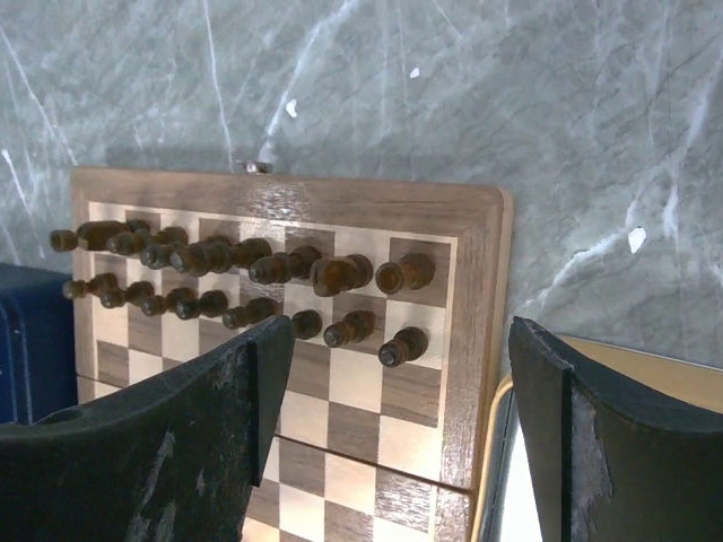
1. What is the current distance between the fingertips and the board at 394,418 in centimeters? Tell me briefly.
The board at 394,418 is 11.1cm away.
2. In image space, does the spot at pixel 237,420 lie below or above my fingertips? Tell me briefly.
The spot at pixel 237,420 appears below the fingertips in the image.
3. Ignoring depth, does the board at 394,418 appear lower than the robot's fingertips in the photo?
Yes.
